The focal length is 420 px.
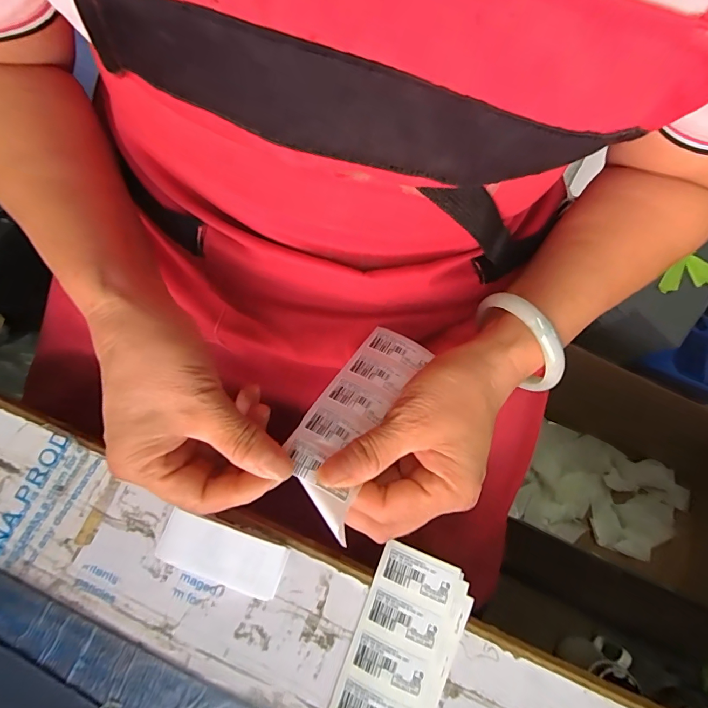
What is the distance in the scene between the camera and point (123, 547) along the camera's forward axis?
0.943 feet

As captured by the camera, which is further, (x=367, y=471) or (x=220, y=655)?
(x=220, y=655)

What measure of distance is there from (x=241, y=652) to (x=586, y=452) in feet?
3.157

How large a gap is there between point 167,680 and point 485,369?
0.881 feet

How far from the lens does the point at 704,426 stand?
2.813 feet

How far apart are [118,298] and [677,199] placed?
1.127ft

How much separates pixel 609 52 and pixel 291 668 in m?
0.362

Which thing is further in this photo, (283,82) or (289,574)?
(289,574)

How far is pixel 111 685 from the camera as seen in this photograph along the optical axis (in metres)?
0.267

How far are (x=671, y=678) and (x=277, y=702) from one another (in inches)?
30.57

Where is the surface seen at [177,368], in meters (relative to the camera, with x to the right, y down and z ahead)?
(-0.088, 0.007, 0.212)

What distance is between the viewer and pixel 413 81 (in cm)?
17.5

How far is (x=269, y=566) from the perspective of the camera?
26.9 centimetres

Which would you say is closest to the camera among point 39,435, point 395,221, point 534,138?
point 534,138

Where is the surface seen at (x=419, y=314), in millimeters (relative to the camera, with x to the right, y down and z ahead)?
(49, -30, 312)

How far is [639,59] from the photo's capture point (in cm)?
16.2

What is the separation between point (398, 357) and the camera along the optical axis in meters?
0.291

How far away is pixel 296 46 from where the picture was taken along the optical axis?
0.524 ft

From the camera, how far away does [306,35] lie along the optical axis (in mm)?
157

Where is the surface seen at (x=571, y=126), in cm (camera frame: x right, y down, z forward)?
(10.1, -10.6, 18.9)

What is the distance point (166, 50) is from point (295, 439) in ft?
0.634

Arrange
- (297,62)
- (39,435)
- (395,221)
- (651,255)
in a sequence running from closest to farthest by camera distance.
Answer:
(297,62)
(395,221)
(651,255)
(39,435)

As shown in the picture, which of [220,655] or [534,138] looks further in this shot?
[220,655]
